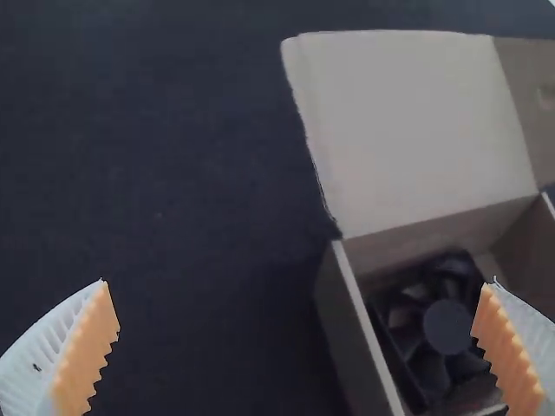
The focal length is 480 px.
1. closer to camera: the point at (501, 70) or the point at (283, 113)? Return JSON.
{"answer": "point at (501, 70)"}
2. Which is nearer to the camera, would you say: the point at (408, 98) or the point at (232, 221)? Return JSON.
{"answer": "point at (408, 98)"}
3. From this vantage point, how far off is the lid @ (408, 130)? [cm] Roughly is fine. Return JSON.
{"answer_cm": 30}
4. Depth-wise, how much farther is the point at (109, 202) than the fan @ (434, 333)? [cm] Roughly is fine. Return JSON.
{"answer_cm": 6}
